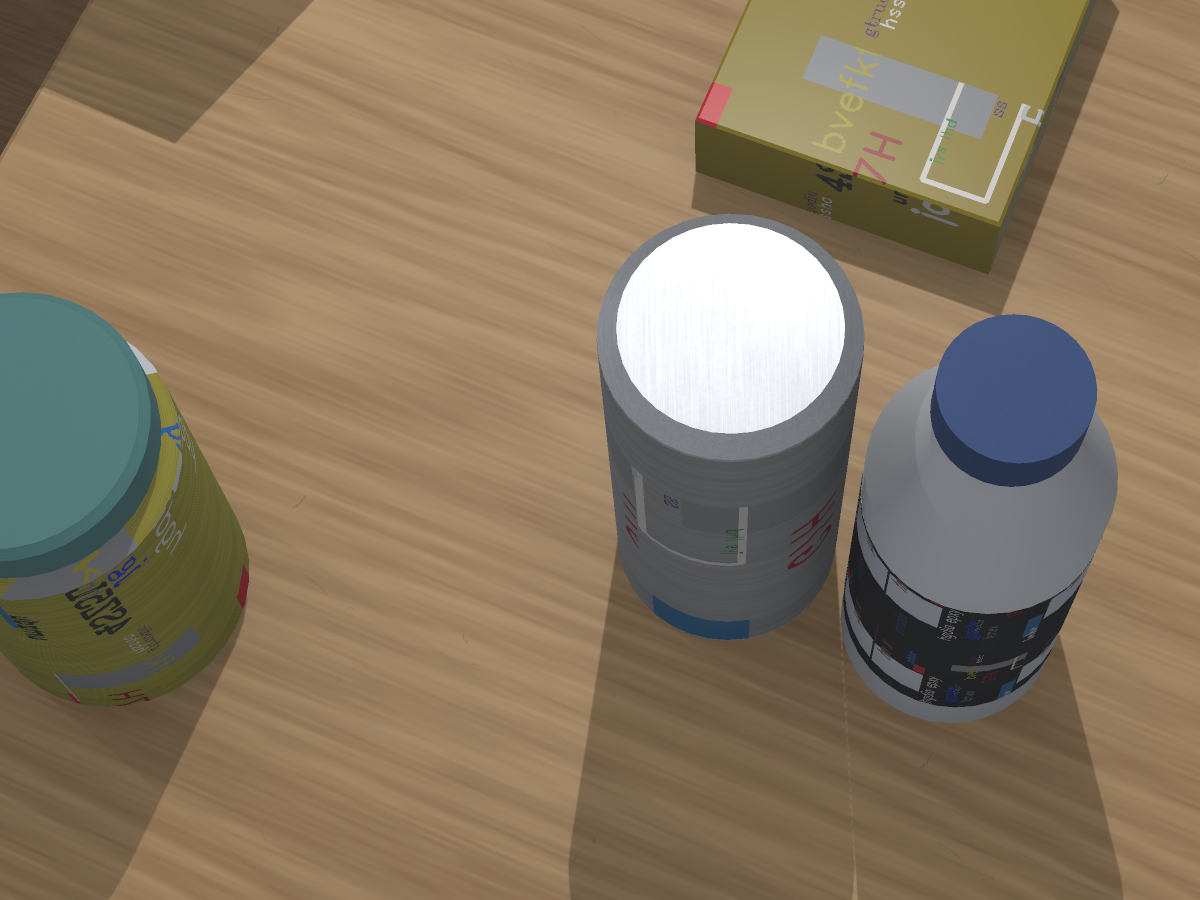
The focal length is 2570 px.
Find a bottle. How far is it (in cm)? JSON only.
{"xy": [977, 521], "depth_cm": 50.0}
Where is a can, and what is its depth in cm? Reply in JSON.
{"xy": [729, 420], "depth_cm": 49.9}
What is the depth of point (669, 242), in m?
0.512
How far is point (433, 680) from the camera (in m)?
0.622
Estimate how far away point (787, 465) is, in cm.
51.0
